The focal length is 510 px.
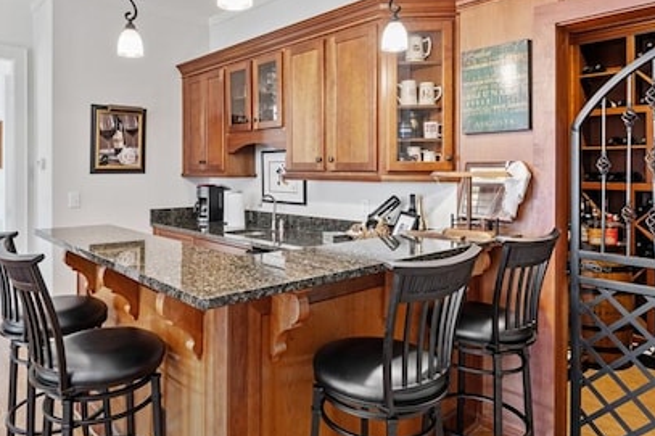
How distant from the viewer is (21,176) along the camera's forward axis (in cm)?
446

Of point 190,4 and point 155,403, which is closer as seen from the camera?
point 155,403

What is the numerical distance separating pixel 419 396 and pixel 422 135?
1.70 meters

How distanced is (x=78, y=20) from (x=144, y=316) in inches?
115

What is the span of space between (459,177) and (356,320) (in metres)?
1.05

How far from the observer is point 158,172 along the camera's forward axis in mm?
4513

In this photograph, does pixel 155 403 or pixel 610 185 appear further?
pixel 610 185

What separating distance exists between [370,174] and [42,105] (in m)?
2.84

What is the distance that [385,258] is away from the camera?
1.90 metres

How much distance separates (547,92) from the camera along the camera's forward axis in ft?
8.19

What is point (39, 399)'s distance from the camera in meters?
3.09

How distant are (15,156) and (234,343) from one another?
13.2 ft

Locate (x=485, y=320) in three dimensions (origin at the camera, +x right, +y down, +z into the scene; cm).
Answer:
(67, 43, 230)

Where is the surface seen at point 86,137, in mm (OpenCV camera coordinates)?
(-1999, -666, 4006)

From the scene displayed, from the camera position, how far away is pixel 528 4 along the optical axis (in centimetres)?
253

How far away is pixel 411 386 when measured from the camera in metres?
1.66

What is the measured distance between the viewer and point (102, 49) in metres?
4.01

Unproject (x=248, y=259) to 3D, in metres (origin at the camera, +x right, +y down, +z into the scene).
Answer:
(-0.29, 0.15, 1.87)

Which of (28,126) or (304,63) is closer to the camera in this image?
(304,63)

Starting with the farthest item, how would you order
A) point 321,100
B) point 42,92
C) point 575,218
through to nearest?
point 42,92 > point 321,100 > point 575,218

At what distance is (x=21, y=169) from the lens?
4451mm

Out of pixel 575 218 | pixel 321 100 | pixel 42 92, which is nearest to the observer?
pixel 575 218

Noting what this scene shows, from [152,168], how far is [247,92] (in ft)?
4.00
